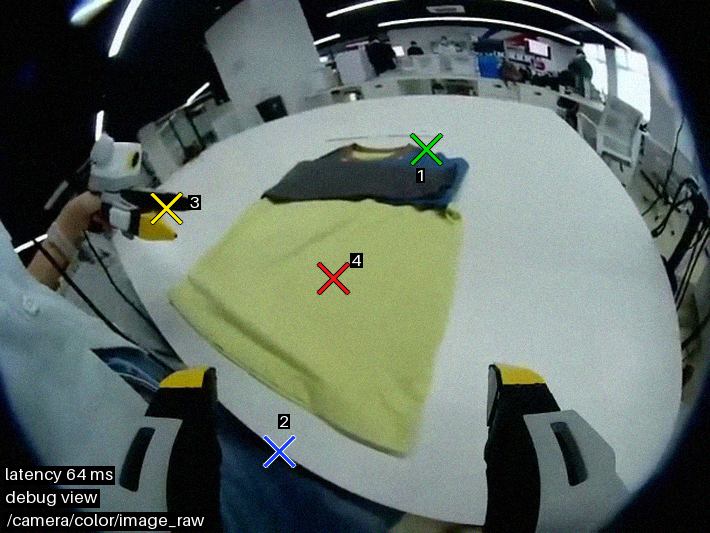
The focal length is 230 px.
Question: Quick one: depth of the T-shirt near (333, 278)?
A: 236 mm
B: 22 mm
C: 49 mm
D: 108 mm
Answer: A

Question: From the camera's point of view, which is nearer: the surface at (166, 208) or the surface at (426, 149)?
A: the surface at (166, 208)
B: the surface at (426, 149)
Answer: A

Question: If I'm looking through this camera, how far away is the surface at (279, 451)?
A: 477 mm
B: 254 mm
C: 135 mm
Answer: C

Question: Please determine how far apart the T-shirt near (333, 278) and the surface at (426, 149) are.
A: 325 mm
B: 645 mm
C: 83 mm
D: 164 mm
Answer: A

